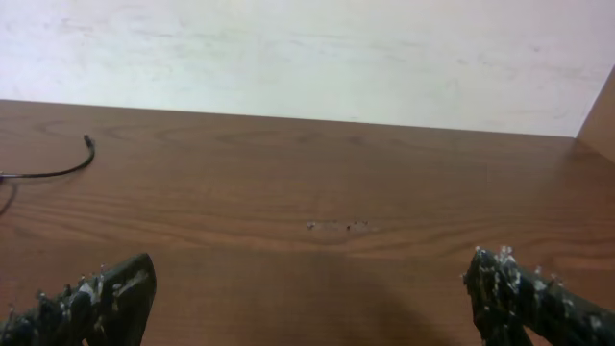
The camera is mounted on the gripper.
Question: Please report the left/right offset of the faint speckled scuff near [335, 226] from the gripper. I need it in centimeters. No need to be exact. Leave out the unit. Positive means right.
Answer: 3

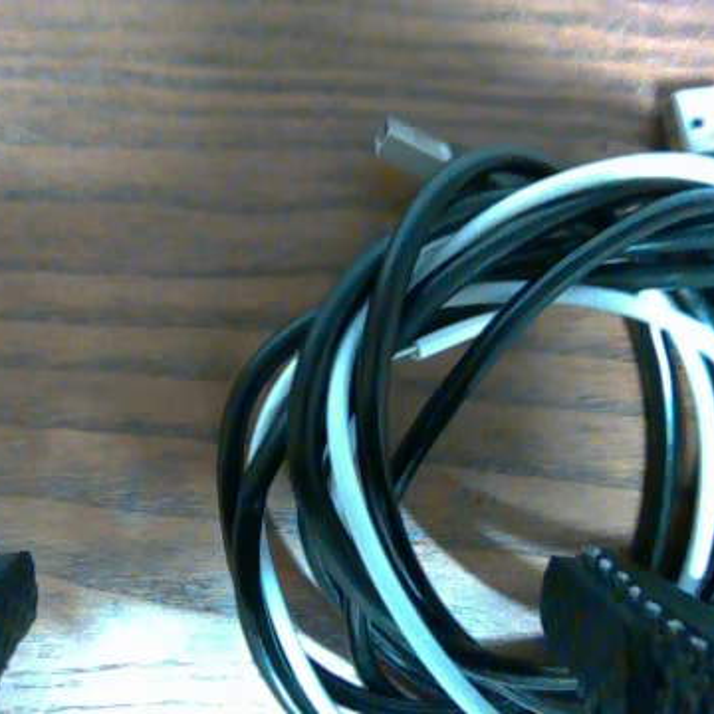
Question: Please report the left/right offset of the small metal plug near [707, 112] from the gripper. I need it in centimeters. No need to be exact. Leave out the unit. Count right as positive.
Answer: 8

